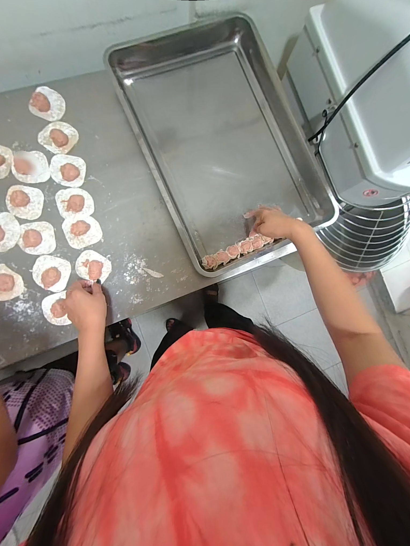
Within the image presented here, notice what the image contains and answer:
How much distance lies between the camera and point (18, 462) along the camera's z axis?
0.347 metres

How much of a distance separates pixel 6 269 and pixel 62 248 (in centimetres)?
12.4

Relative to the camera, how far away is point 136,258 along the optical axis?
49.6 centimetres

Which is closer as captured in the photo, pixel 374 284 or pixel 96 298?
pixel 96 298

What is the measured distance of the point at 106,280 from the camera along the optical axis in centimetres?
48.4

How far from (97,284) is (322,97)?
0.765 m

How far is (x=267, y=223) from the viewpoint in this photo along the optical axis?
0.406m

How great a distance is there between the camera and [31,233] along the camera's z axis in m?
0.456

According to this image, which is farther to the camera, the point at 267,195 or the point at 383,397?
the point at 267,195

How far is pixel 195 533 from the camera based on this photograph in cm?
12.3

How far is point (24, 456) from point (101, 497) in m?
0.370

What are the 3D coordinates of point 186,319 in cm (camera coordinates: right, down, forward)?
(-11.5, 28.8, 126.6)

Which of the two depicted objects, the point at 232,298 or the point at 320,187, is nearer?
the point at 320,187

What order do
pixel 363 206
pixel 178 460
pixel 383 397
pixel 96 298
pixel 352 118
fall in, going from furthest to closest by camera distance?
pixel 363 206 → pixel 352 118 → pixel 96 298 → pixel 383 397 → pixel 178 460

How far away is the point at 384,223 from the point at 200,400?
77.9cm

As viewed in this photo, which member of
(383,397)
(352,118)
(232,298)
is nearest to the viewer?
(383,397)

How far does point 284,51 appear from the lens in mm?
640

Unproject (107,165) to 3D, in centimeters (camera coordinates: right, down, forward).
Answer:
(-24.1, -26.5, 50.3)

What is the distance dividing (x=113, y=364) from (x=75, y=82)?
0.801 m

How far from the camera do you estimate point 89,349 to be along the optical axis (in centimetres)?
37.4

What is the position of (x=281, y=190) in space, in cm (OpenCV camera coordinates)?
(21.1, -22.7, 54.9)

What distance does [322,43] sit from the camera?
49.3 cm

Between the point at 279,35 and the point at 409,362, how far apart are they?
6.024 feet
